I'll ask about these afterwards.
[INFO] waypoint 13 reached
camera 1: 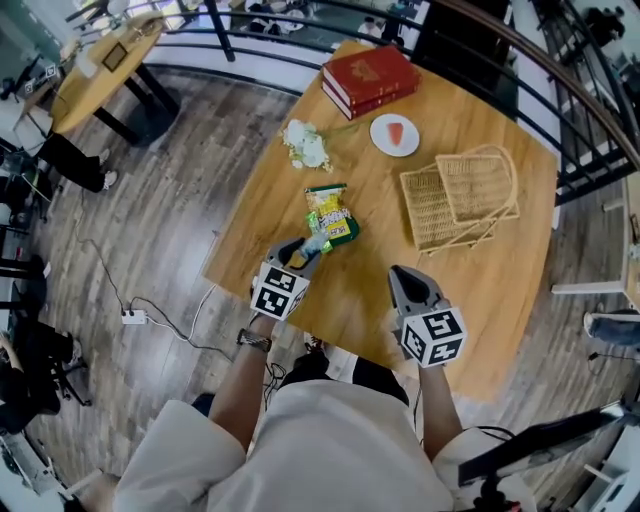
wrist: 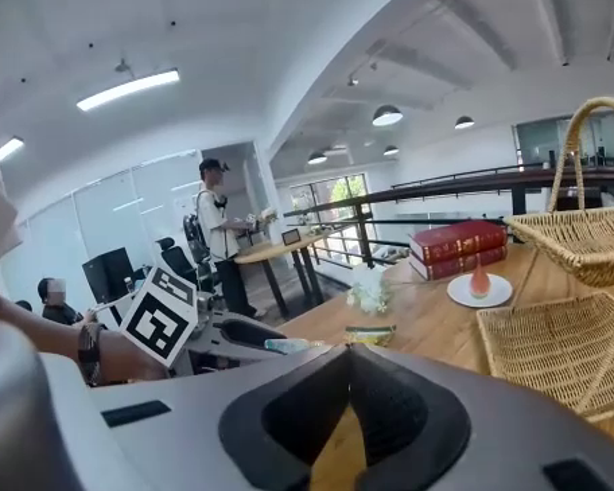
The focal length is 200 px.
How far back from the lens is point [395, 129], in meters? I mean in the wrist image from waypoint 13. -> 5.27
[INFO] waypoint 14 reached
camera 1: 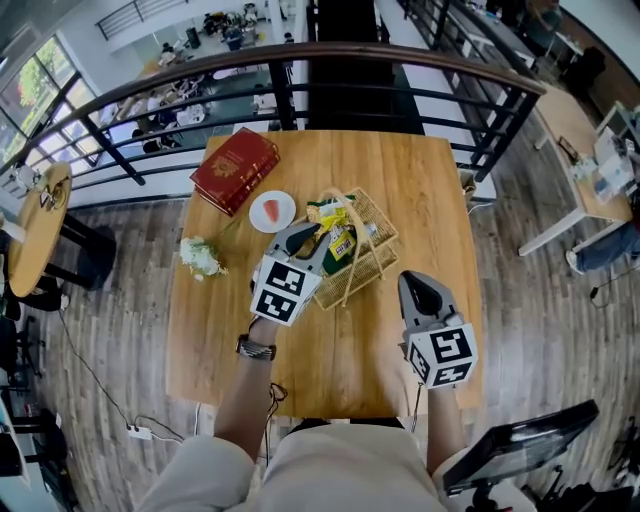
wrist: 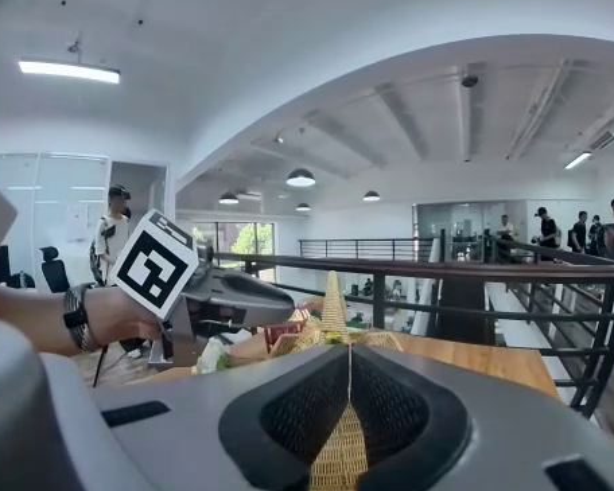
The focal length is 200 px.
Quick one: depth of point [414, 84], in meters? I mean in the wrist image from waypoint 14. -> 2.40
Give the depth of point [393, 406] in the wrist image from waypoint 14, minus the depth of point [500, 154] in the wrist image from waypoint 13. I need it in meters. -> -3.35
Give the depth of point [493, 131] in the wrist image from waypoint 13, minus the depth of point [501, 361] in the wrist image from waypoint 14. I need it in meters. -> 2.95
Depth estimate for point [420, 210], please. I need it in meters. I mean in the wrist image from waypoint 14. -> 5.22
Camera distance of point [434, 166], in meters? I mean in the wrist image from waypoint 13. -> 4.99
